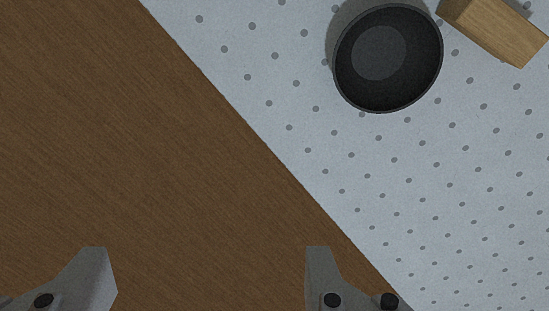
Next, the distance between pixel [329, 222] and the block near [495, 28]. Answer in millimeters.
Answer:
1300 mm
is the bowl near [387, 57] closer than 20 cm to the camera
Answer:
No
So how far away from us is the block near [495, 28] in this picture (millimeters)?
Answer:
317 mm
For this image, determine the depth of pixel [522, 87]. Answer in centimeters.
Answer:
39.3 cm
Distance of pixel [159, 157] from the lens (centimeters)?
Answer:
140.2 cm
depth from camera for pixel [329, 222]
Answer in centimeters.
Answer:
155.4 cm
